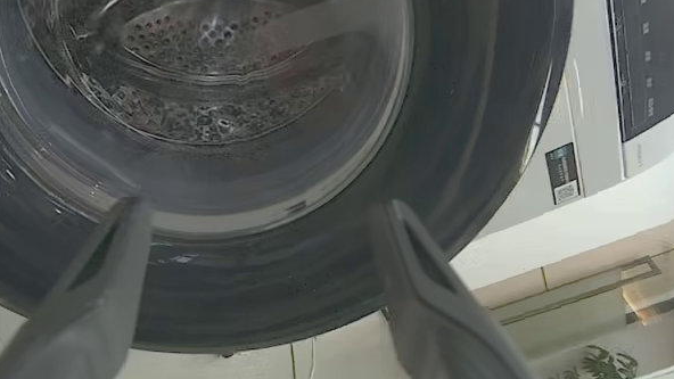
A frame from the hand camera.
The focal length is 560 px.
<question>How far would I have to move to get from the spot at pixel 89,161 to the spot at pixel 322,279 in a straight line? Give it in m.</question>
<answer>~0.198 metres</answer>
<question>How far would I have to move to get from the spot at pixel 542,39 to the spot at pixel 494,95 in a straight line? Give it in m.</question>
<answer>~0.044 metres</answer>
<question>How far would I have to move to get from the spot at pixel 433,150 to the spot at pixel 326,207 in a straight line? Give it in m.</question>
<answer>~0.088 metres</answer>
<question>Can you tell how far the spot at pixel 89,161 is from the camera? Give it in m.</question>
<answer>~0.414 metres</answer>
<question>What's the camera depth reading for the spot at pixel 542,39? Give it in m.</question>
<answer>~0.342 metres</answer>
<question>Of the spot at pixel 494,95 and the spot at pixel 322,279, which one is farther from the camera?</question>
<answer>The spot at pixel 322,279</answer>
